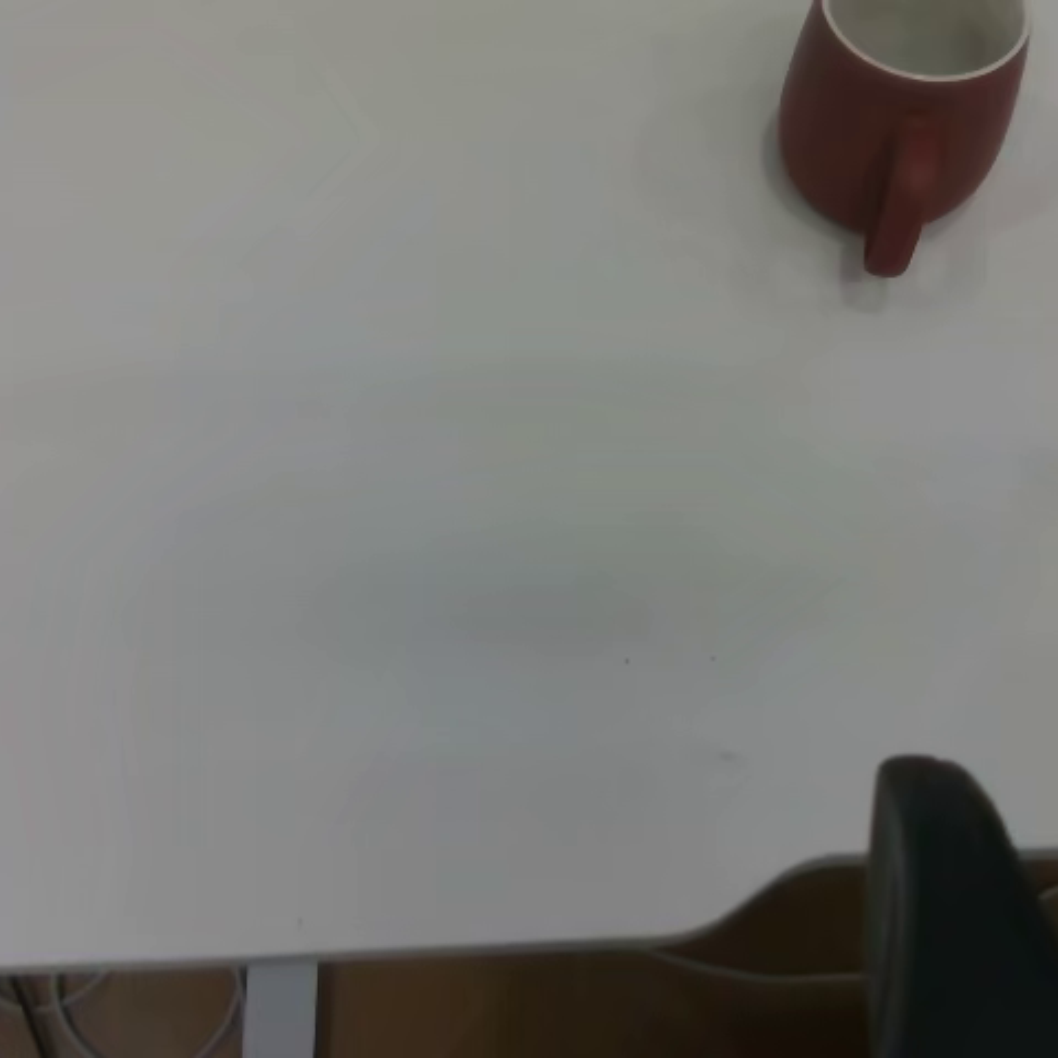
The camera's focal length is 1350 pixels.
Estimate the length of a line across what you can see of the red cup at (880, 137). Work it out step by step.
Real size ≈ 9.3 cm
Edges: (779, 137), (1003, 137)
Size in the image = 1003 - 779 = 224 px
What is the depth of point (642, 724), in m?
0.483
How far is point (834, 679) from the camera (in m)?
0.491
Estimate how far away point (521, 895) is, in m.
0.455
